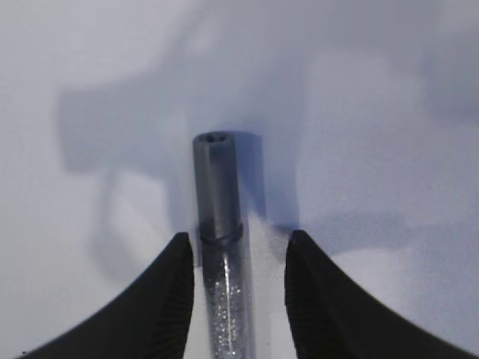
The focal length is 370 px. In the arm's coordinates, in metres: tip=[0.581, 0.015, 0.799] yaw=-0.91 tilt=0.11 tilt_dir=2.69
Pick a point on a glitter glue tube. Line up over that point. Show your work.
Glitter glue tube: pixel (222, 255)
Going straight down, the gripper lands at: (237, 242)
Error right in the picture ≈ -0.003 m
Error up in the picture ≈ 0.006 m (measured in the arm's xy plane; from this camera angle, the point appears below the landing spot)
Picture right, in the arm's axes = (cos(yaw), sin(yaw)) = (cos(-0.91), sin(-0.91)) = (0.614, -0.790)
Picture up, in the arm's axes = (-sin(yaw), cos(yaw)) = (0.790, 0.614)
Move = error right × picture right + error up × picture up = -0.003 × (0.614, -0.790) + 0.006 × (0.790, 0.614) = (0.003, 0.006) m
Goal = tip + move = (0.581, 0.015) + (0.003, 0.006) = (0.584, 0.021) m
Length of the move = √(0.003² + 0.006²) = 0.007 m
Lined up already (within 0.02 m)? 0.007 < 0.02, so yes
